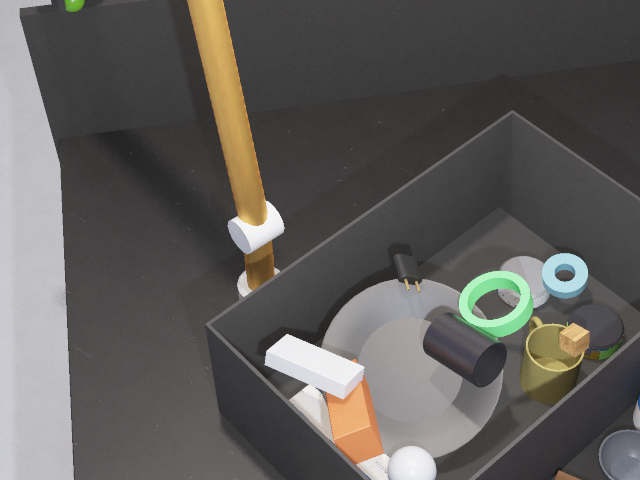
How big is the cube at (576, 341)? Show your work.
True size: about 4.5 cm
Opposite edges: (560, 332), (587, 347)
Size in pixels = sqrt((587 - 560)^2 + (347 - 332)^2) = 31 px
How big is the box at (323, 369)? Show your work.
True size: about 12.8 cm
Opposite edges: (271, 347), (357, 384)
Size in pixels = sqrt((357 - 271)^2 + (384 - 347)^2) = 94 px
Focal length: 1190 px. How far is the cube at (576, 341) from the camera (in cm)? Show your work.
Distance from the camera = focal length * true size / size in pixels = 1190 * 4.5 / 31 = 172.7 cm
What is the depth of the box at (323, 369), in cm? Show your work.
Distance from the camera = focal length * true size / size in pixels = 1190 * 12.8 / 94 = 162.0 cm
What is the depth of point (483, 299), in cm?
186.7
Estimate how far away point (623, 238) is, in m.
1.78
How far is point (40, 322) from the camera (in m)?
2.67
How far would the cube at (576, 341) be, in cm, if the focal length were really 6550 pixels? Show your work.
Distance from the camera = focal length * true size / size in pixels = 6550 * 4.5 / 31 = 950.8 cm
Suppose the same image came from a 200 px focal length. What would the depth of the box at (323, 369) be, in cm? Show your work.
Distance from the camera = focal length * true size / size in pixels = 200 * 12.8 / 94 = 27.2 cm
